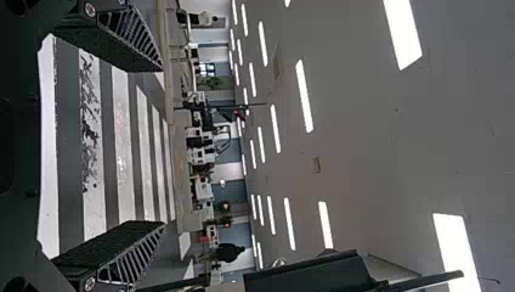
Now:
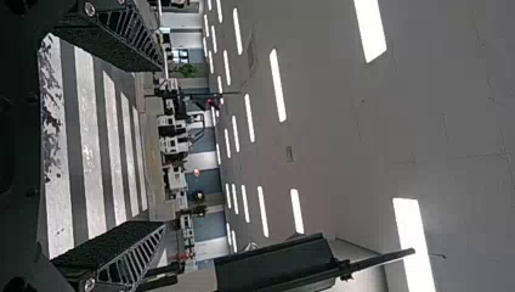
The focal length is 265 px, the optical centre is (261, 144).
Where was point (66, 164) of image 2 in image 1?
[101, 175]
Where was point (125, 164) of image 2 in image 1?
[155, 175]
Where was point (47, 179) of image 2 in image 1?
[85, 189]
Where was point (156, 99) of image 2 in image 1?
[184, 111]
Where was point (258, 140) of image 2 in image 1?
[284, 151]
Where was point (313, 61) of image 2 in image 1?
[342, 70]
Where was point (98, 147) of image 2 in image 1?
[131, 158]
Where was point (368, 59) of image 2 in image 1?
[402, 65]
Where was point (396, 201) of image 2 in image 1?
[437, 217]
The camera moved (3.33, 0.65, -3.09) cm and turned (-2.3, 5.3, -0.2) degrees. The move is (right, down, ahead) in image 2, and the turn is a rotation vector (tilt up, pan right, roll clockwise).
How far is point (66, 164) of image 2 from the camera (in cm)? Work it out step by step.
Match in image 1: (101, 175)
Lens distortion: small
Without the rotation = (101, 175) rotated by (2.3, -5.3, 0.2) degrees = (66, 165)
Shift in y = 165 − 164 = 1 px, too small to triangulate
Depth by eye ≈ 237.9 cm
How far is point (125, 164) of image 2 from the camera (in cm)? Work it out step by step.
Match in image 1: (155, 175)
Lens distortion: small
Without the rotation = (155, 175) rotated by (2.3, -5.3, 0.2) degrees = (126, 165)
Shift in x = 126 − 125 = 1 px, too small to triangulate
Depth by eye ≈ 447.6 cm
